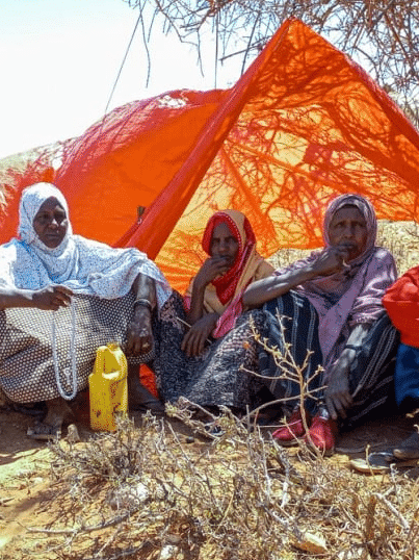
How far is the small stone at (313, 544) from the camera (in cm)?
212.1
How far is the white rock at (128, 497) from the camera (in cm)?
245.7
